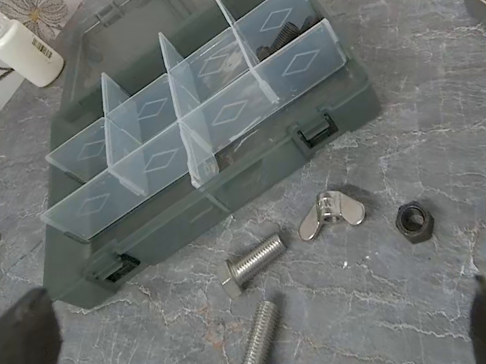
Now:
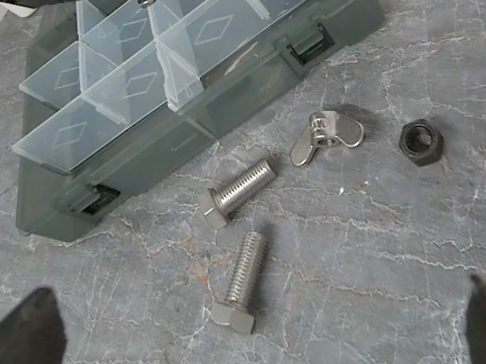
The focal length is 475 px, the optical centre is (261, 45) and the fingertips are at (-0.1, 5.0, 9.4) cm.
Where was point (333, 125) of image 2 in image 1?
[338, 204]
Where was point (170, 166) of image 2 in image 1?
[187, 237]
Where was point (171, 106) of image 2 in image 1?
[194, 183]
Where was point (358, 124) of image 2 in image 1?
[359, 203]
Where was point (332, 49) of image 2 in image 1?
[335, 135]
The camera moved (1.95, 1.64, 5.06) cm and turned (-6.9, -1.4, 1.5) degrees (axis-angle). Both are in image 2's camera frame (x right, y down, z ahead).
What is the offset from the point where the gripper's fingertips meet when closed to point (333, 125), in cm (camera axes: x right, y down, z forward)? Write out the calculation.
Match in image 1: (338, 204)
Lens distortion: small, but non-square pixels can throw off triangulation
Depth by eye ≈ 28.6 cm
Right of the camera ≈ 4.3 cm
Down from the camera ≈ 4.5 cm
Offset = (right, down, depth) − fingertips = (4.3, 4.5, 28.6) − (-0.1, 5.0, 9.4) = (4.4, -0.5, 19.2) cm
Between the fingers? no
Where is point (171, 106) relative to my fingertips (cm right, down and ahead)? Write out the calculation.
Match in image 1: (194, 183)
Lens distortion: small
Corrected for the turn = (194, 183) rotated by (6.9, 1.4, -1.5) degrees = (210, 124)
Disparity in x = 210 − 171 = 39 px
Pixels from centre = 210 − 261 = -51 px
Depth = (focal length × move right − pixels from centre × move ahead) / disparity = (475 × 1.95 − (-51) × 5.06) / 39 = (926.25 − (-258.06)) / 39 = 1184.31 / 39 = 30.4 cm
Right of the camera ≈ -5.8 cm
Down from the camera ≈ 3.7 cm
Offset = (right, down, depth) − fingertips = (-5.8, 3.7, 30.4) − (-0.1, 5.0, 9.4) = (-5.7, -1.3, 21.0) cm
Between the fingers? no
